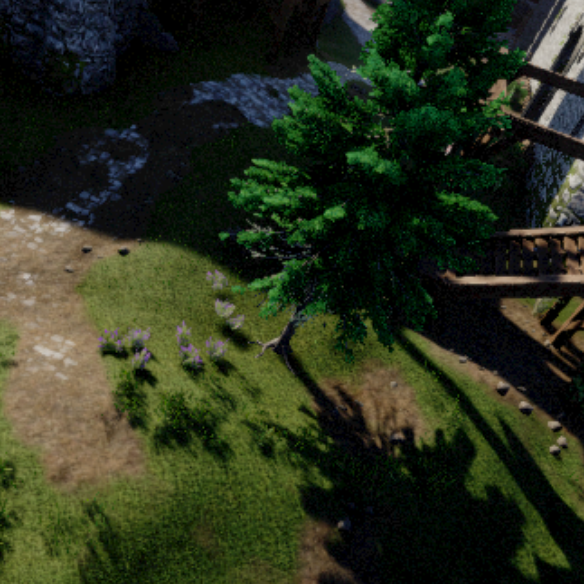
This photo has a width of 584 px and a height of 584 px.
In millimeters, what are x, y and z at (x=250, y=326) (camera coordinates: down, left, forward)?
(1035, 1288, 16493)

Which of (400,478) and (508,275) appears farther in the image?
(508,275)

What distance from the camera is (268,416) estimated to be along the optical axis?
14.2 meters

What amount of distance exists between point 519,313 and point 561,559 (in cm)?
1080

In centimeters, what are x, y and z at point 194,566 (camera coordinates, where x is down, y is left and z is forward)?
(550, 199, 1105)

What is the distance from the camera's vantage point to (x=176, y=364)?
1460 centimetres

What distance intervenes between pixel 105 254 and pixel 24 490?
8427 millimetres

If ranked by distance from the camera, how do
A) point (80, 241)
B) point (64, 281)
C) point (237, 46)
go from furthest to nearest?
point (237, 46)
point (80, 241)
point (64, 281)

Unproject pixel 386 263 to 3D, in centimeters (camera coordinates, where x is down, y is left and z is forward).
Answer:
(-49, -164, 1092)

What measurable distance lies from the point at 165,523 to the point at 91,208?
10996 mm

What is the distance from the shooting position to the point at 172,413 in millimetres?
13002

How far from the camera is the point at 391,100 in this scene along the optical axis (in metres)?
10.5

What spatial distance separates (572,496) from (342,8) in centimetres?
4600

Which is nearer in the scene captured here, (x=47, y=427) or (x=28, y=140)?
(x=47, y=427)

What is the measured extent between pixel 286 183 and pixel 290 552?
7.83 metres

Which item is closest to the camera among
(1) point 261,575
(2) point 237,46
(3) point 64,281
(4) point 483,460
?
(1) point 261,575

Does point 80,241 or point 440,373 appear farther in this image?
point 80,241

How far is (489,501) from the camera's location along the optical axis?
1433 centimetres

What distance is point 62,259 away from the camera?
16645 millimetres

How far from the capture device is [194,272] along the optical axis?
56.1 feet

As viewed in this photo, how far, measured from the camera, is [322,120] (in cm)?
1121

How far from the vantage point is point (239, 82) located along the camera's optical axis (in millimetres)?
23873

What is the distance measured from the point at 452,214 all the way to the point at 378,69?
3.54 meters
